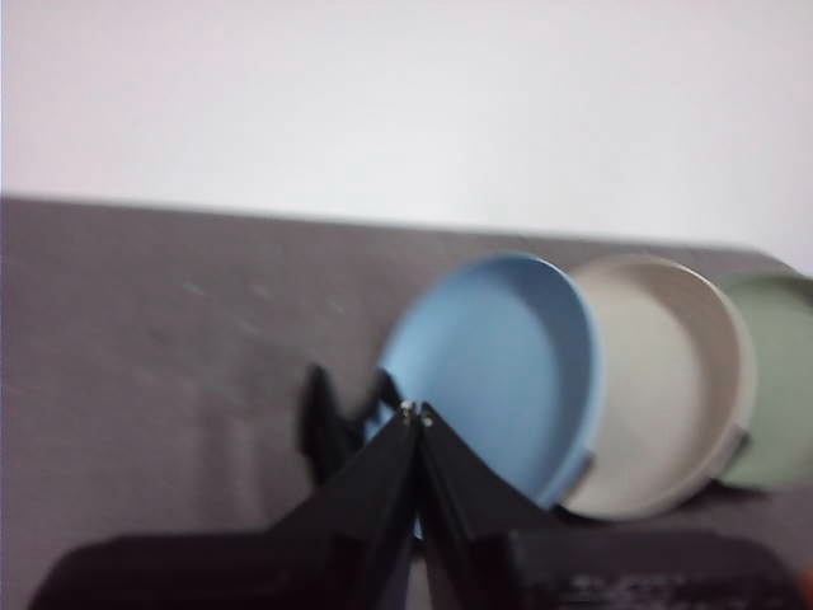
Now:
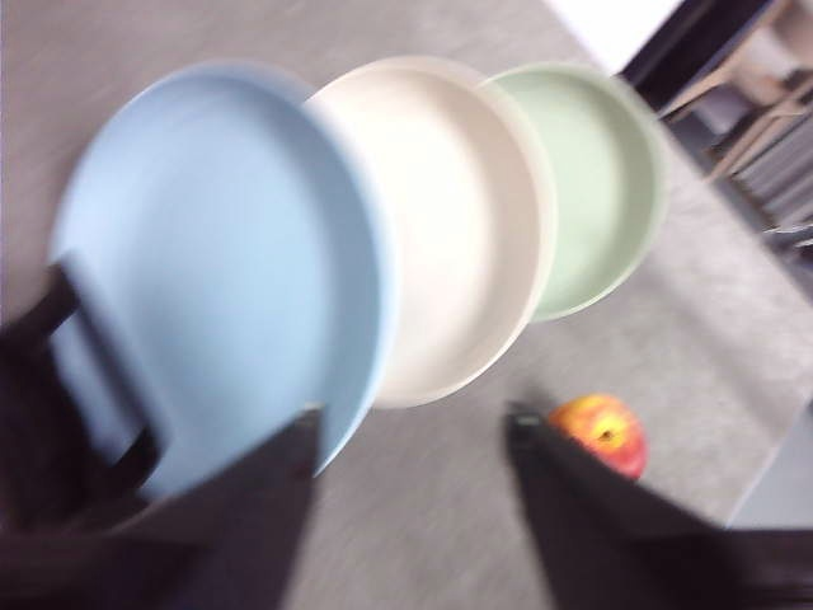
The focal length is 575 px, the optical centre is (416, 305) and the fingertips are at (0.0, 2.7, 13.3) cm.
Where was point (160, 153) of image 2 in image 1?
[453, 311]
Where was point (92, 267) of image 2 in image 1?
[402, 379]
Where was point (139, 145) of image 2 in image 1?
[439, 306]
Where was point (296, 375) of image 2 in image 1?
[524, 451]
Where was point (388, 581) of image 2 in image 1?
out of view
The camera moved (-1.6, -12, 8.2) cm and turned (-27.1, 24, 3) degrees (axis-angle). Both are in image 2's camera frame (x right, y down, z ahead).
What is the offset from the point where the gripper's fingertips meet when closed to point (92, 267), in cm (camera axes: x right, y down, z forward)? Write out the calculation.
Same point in image 1: (402, 379)
Lens distortion: small
With the camera's turn undone = (402, 379) rotated by (27.1, -24, -3) degrees = (126, 95)
Shift in y = 95 - 267 = -172 px
Pixels from centre = 95 - 305 = -210 px
Depth = (focal length * move down - pixels from centre * move ahead) / shift = (575 * (-12) - (-210) * 8.2) / (-172) = (-6900 - (-1722)) / (-172) = -5178 / (-172) = 30.1 cm
Right of the camera ~ -16.8 cm
Down from the camera ~ -2.0 cm
From the fingertips = (right, down, depth) - fingertips = (-16.8, -2.0, 30.1) - (0.0, 2.7, 13.3) = (-16.8, -4.7, 16.8) cm
Would the fingertips close on that exact spot? no
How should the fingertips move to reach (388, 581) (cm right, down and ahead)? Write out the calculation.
Same point in image 1: out of view, so can't triangulate
Depth ~ 33.9 cm
Right of the camera ~ -1.6 cm
Down from the camera ~ 16.1 cm
From the fingertips = (right, down, depth) - fingertips = (-1.6, 16.1, 33.9) - (0.0, 2.7, 13.3) = (-1.6, 13.4, 20.6) cm
Would the fingertips close on that exact spot? no
